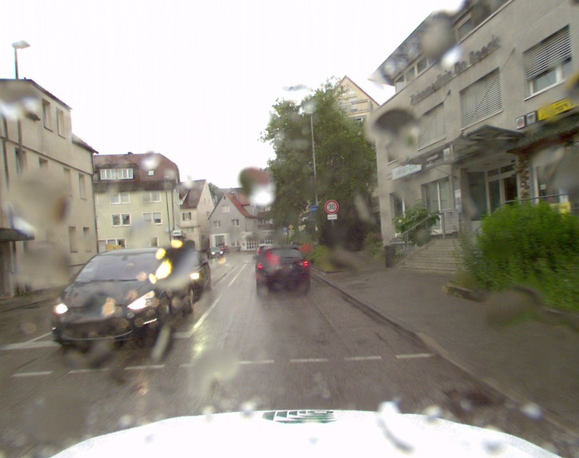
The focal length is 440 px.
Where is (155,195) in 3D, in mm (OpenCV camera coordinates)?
(-18095, -4392, 59592)

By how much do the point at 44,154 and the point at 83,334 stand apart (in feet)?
55.1

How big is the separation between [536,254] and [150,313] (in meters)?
7.46

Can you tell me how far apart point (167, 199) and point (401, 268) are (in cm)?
4372

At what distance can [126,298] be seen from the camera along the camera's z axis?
273 inches

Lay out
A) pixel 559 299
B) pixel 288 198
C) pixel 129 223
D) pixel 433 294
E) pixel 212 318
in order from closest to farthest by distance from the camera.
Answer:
pixel 559 299 → pixel 212 318 → pixel 433 294 → pixel 288 198 → pixel 129 223

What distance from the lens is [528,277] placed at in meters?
7.81

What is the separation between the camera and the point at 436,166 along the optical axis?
15729mm

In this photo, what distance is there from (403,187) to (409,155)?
1.70 m

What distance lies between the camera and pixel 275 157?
3961 cm

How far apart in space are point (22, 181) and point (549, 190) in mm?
19159

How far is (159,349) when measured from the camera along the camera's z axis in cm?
676

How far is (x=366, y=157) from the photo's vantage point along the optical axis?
31.5 meters

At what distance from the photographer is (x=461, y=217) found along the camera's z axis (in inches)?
695

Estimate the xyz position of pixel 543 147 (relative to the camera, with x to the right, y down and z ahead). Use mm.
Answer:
(7554, -2390, 13106)

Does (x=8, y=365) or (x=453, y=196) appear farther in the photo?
(x=453, y=196)

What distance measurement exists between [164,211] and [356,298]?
156 ft

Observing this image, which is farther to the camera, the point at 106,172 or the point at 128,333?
the point at 106,172

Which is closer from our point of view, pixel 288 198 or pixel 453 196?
pixel 453 196

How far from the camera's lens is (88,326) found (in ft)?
21.7

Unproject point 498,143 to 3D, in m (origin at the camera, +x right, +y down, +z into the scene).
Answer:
(6.64, -2.65, 14.01)

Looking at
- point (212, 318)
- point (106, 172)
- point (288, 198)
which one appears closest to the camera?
point (212, 318)

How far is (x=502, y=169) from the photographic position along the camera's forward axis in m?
18.0
